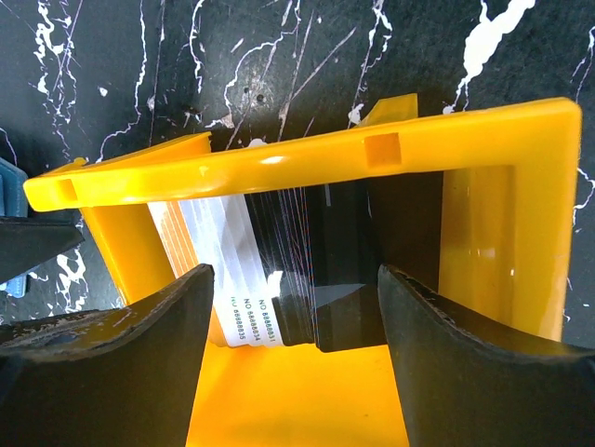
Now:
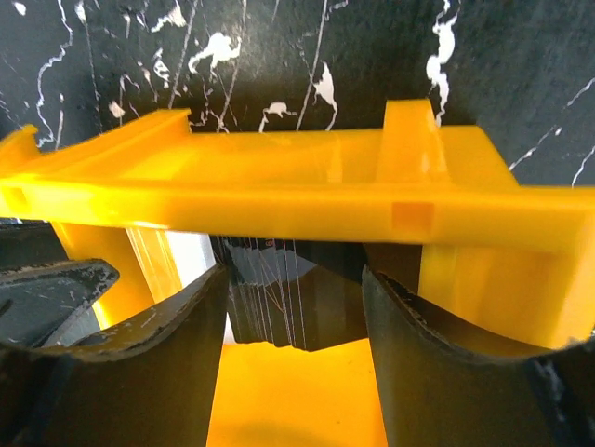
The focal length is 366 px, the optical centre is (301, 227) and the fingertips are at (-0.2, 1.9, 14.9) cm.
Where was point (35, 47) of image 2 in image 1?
[107, 120]
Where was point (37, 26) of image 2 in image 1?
[113, 106]
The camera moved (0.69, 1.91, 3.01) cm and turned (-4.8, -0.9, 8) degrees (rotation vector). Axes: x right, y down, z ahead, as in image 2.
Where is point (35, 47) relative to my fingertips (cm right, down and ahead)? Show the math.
Same point in image 1: (107, 120)
Lens distortion: small
Without the rotation = (107, 120) rotated by (4.8, 0.9, -8) degrees = (94, 116)
Parallax in y = 116 − 47 = 69 px
Pixels from centre = 116 − 227 = -111 px
Depth = (focal length × move down − pixels from centre × move ahead) / parallax = (366 × 1.91 − (-111) × 3.01) / 69 = (699.06 − (-334.11)) / 69 = 1033.17 / 69 = 15.0 cm
Right of the camera ≈ -11.1 cm
Down from the camera ≈ -7.6 cm
From the fingertips = (right, down, depth) − fingertips = (-11.1, -7.6, 15.0) − (-0.2, 1.9, 14.9) = (-10.9, -9.5, 0.1) cm
If I closed now, would that point be between the fingertips? no
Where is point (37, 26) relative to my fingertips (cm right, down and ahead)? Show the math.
Same point in image 1: (113, 106)
Lens distortion: small
Without the rotation = (113, 106) rotated by (4.8, 0.9, -8) degrees = (98, 100)
Parallax in y = 100 − 26 = 74 px
Pixels from centre = 100 − 227 = -127 px
Depth = (focal length × move down − pixels from centre × move ahead) / parallax = (366 × 1.91 − (-127) × 3.01) / 74 = (699.06 − (-382.27)) / 74 = 1081.33 / 74 = 14.6 cm
Right of the camera ≈ -10.7 cm
Down from the camera ≈ -8.1 cm
From the fingertips = (right, down, depth) − fingertips = (-10.7, -8.1, 14.6) − (-0.2, 1.9, 14.9) = (-10.5, -10.0, -0.3) cm
If I closed now, would that point be between the fingertips? no
